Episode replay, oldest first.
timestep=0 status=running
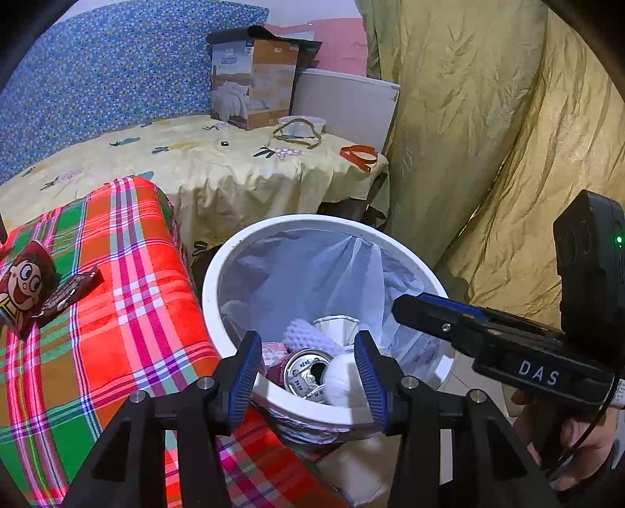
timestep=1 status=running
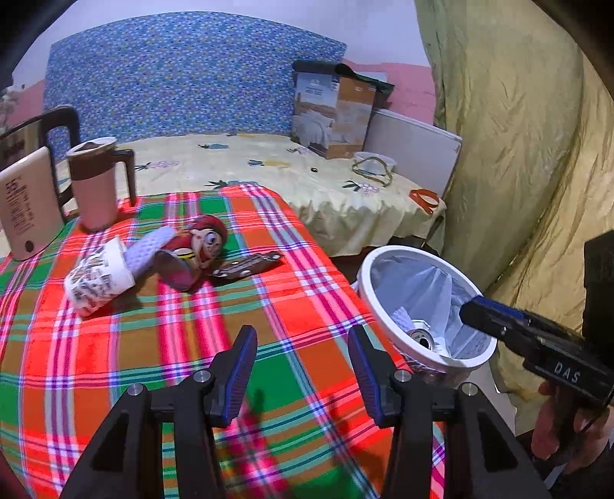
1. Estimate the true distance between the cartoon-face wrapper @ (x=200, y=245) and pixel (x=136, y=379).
around 14.4 cm
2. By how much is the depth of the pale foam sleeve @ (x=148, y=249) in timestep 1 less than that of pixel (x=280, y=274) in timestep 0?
8.2 cm
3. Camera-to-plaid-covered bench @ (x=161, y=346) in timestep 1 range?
around 17.1 cm
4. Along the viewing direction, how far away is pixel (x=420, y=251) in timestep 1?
around 39.5 cm
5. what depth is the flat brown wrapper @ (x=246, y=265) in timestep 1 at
around 26.3 cm
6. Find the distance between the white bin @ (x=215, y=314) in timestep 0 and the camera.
around 16.6 cm
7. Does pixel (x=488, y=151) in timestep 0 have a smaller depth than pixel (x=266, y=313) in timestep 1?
nope
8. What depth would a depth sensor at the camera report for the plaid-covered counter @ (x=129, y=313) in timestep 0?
around 14.8 cm
